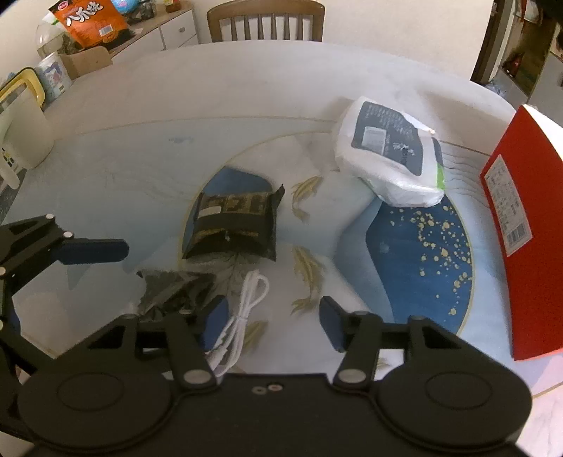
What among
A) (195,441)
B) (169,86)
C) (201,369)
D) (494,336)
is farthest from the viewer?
(169,86)

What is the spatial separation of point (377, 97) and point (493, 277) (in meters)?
0.26

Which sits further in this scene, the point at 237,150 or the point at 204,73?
the point at 204,73

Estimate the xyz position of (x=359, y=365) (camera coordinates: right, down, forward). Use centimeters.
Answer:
(2.1, 3.2, 6.1)

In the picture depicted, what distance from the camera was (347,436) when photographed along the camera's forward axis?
0.129 feet

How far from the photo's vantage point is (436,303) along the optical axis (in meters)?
0.16

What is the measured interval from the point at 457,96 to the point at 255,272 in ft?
1.45

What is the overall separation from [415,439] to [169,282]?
17.5 centimetres

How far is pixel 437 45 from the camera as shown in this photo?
69.4cm

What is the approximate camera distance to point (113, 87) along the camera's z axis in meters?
0.36

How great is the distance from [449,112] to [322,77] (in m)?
0.19

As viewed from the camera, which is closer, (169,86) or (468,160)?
(468,160)

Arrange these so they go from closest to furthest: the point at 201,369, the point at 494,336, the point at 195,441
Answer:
1. the point at 195,441
2. the point at 201,369
3. the point at 494,336

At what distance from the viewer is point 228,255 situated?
184 millimetres

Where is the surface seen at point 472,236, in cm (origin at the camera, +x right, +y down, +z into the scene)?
(17.2, -0.6, 18.7)

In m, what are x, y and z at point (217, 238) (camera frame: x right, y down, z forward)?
(-0.040, -0.003, 0.168)

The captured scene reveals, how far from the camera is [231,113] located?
0.903 ft

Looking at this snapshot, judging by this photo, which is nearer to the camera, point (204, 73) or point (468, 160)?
point (468, 160)

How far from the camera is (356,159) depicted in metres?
0.18

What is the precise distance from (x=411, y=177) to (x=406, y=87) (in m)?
0.26

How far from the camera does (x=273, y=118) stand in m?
0.27

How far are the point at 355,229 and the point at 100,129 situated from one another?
0.37 metres

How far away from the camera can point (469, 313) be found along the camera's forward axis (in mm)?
156
